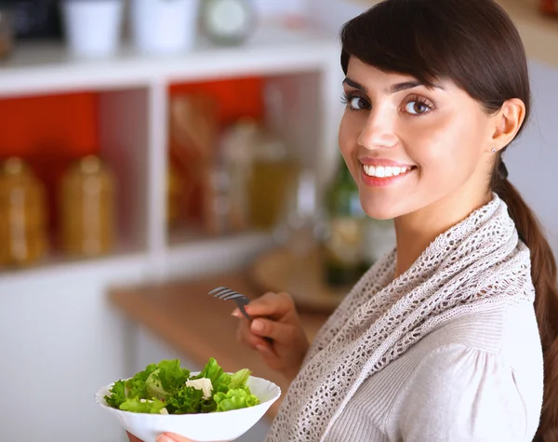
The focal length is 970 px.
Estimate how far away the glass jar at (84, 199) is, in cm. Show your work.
Endpoints: (88, 155), (88, 256)
True size ≈ 24.0 cm
Apparent size = 256 - 155 = 101 px
Distance = focal length · true size / apparent size = 970 · 24.0 / 101 = 230.5 cm
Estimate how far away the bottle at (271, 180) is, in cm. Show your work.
Endpoints: (280, 138), (264, 229)
True size ≈ 23.9 cm
Apparent size = √((280 - 264)² + (229 - 138)²) = 92 px
Distance = focal length · true size / apparent size = 970 · 23.9 / 92 = 252.0 cm
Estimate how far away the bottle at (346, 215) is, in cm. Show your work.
Endpoints: (341, 159), (347, 287)
True size ≈ 29.5 cm
Apparent size = √((347 - 341)² + (287 - 159)²) = 128 px
Distance = focal length · true size / apparent size = 970 · 29.5 / 128 = 223.6 cm
